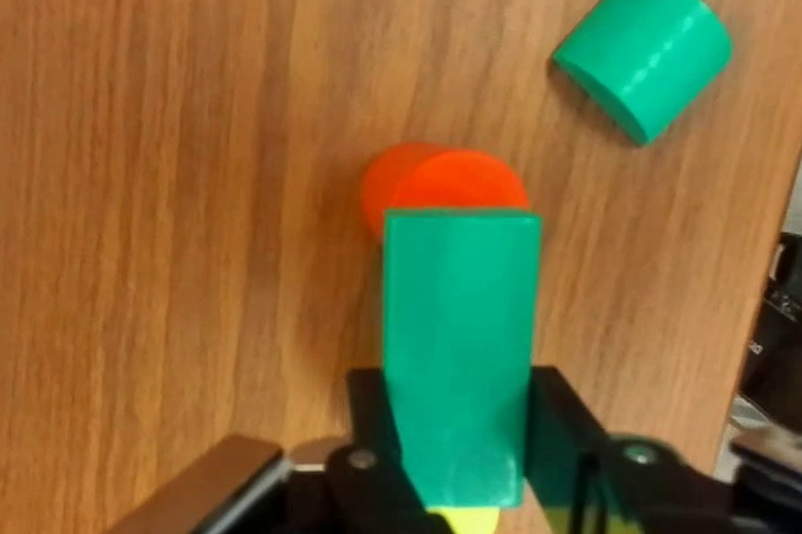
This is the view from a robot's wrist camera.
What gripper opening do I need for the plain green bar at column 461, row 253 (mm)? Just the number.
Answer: 29
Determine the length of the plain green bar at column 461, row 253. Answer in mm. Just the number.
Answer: 60
